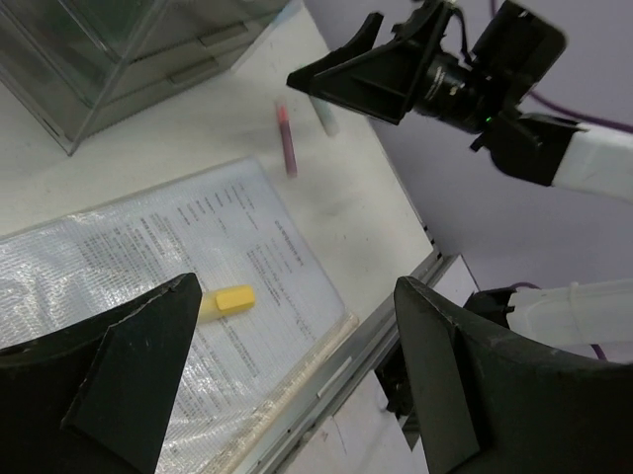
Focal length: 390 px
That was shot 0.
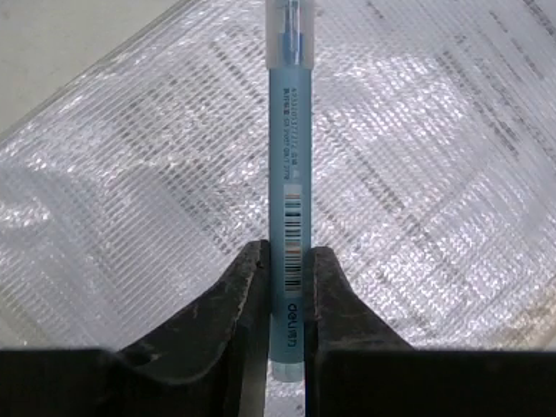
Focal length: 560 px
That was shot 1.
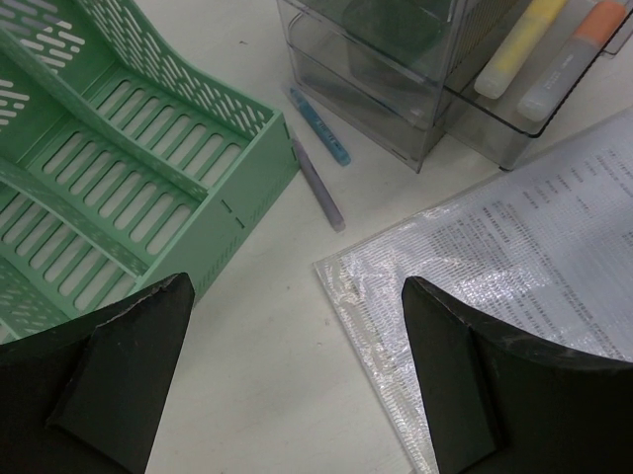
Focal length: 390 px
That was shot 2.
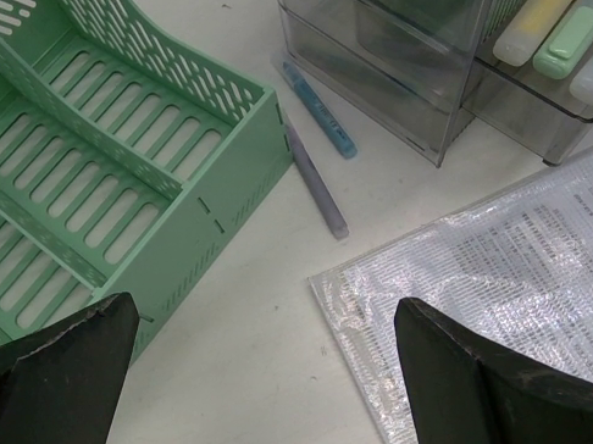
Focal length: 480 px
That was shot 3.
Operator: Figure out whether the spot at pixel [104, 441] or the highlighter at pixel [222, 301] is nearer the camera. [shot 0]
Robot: spot at pixel [104, 441]
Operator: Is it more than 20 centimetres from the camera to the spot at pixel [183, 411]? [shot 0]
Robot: yes
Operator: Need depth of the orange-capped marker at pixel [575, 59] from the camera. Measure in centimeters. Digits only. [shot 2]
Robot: 29.5
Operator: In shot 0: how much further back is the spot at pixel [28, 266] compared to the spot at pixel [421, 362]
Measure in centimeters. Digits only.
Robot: 14.6
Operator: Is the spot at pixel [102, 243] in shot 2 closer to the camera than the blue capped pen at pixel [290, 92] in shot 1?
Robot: no
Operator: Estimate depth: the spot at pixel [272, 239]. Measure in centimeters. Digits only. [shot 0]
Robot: 43.1
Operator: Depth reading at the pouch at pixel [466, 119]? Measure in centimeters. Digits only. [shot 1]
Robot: 27.4
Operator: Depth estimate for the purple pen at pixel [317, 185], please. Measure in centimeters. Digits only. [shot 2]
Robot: 36.2
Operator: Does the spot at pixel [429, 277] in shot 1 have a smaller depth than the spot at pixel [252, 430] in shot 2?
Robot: yes
